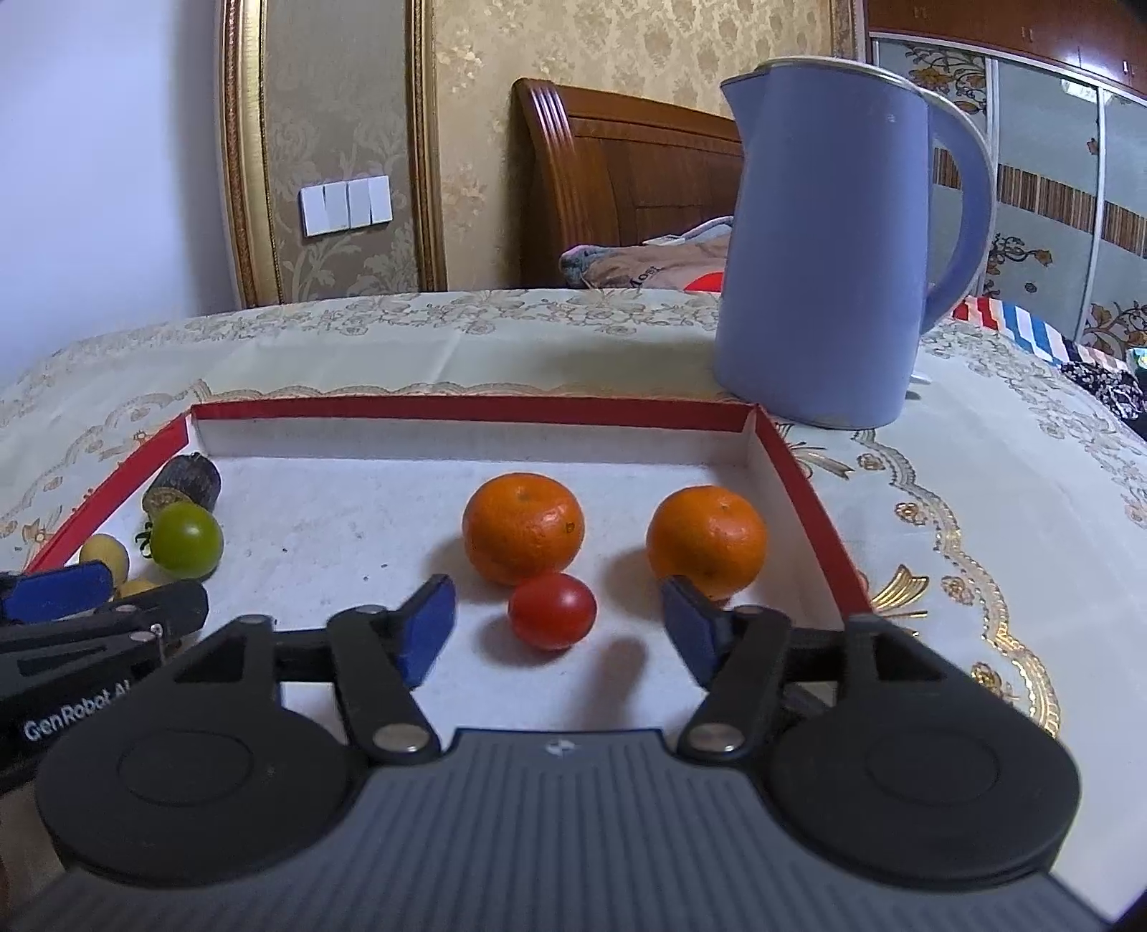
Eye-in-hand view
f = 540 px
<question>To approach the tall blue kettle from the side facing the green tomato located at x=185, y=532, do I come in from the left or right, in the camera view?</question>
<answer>Left</answer>
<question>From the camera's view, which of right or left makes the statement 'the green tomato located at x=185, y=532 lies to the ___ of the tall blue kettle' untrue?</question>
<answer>Right</answer>
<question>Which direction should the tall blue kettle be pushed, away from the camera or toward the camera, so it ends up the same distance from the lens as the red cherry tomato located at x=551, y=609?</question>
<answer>Toward the camera</answer>
